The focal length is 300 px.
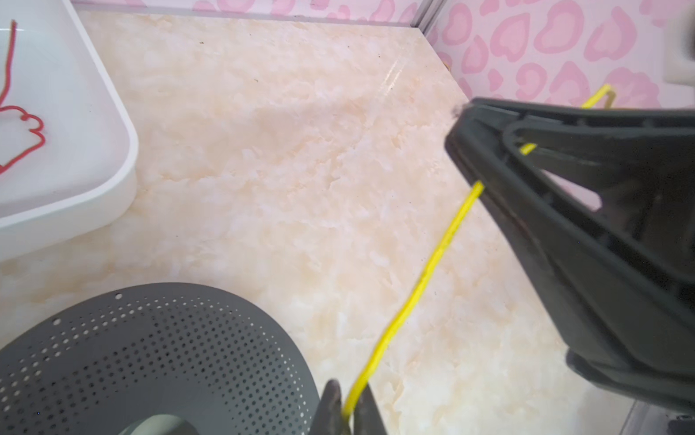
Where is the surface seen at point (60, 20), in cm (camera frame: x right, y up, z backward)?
(-25.9, 16.6, -27.1)

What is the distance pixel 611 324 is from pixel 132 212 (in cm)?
32.8

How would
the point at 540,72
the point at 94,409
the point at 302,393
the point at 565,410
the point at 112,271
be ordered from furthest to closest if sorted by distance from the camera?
the point at 540,72 → the point at 565,410 → the point at 112,271 → the point at 302,393 → the point at 94,409

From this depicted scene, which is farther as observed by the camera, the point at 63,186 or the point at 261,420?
the point at 63,186

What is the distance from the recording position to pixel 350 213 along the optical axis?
36.4 cm

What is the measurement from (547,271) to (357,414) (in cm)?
6.6

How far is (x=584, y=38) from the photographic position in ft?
1.604

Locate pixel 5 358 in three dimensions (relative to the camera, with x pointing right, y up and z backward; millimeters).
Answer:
(-178, -69, -150)

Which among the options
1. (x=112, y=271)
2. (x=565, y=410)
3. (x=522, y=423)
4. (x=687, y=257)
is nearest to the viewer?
(x=687, y=257)

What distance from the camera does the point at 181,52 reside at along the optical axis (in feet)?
1.216

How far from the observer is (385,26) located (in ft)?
1.960

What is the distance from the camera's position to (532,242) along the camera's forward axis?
0.283 feet

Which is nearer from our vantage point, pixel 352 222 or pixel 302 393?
pixel 302 393

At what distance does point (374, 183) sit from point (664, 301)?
344 mm

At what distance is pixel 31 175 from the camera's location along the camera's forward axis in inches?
9.71

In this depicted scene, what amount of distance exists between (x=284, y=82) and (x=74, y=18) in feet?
0.716

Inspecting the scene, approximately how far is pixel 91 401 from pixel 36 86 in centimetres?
28.6

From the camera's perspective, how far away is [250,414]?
0.183m

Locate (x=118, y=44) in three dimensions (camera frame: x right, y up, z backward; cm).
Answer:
(-26.0, 18.3, -34.1)

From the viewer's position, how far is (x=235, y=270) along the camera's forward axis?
28.2cm

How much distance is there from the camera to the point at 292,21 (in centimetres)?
48.7

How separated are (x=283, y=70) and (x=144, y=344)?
367 millimetres
